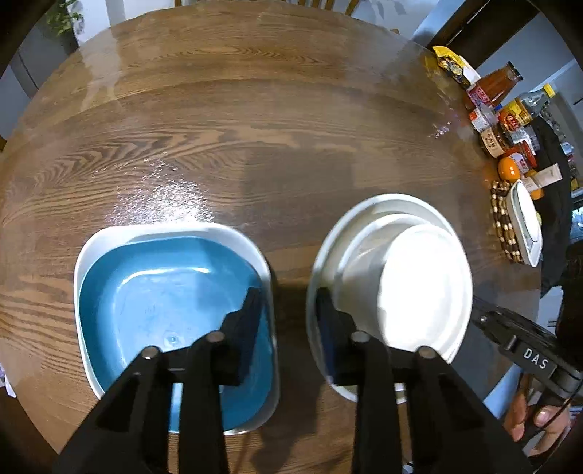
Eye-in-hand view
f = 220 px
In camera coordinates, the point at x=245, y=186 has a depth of 6.5 inches.
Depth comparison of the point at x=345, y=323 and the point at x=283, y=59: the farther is the point at x=283, y=59.
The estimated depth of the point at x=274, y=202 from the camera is 6.6 inches.
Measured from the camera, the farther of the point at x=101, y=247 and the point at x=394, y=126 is the point at x=394, y=126.
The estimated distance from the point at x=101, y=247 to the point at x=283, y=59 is 10.8 inches.
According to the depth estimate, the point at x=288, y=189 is 6.8 inches from the camera.
